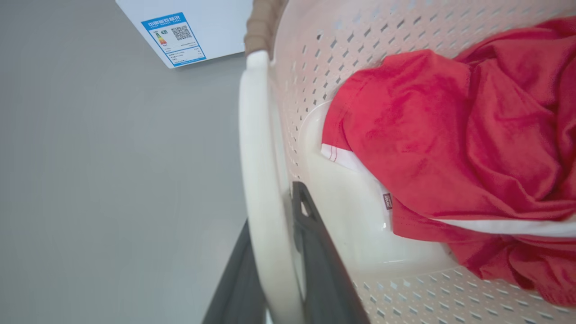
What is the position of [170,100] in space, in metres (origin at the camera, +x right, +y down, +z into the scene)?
(-0.171, -0.105, 0.318)

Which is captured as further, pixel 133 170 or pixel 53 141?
pixel 53 141

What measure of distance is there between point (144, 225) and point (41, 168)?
31.3cm

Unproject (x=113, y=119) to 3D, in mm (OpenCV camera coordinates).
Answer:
(-266, -82, 330)

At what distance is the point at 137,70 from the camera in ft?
1.086

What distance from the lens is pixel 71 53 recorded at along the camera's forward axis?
1.225 ft

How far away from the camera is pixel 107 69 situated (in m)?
0.344

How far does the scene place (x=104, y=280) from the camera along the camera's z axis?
0.373m

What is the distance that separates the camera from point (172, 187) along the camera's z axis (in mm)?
305

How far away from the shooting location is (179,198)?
29.8 centimetres

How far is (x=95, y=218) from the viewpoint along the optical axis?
39.5cm

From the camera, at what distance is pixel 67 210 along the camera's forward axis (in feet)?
1.301

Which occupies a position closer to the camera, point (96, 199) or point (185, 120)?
point (185, 120)

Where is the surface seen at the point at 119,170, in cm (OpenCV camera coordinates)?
(-25.2, -0.3, 32.5)

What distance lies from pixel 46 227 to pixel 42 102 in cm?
26.0

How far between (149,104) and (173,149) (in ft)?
0.264

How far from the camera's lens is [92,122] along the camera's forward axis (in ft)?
1.123

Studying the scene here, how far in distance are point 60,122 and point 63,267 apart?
28.2 cm

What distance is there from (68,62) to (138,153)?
9.90 inches

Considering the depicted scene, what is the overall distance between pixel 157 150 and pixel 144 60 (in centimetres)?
14.9
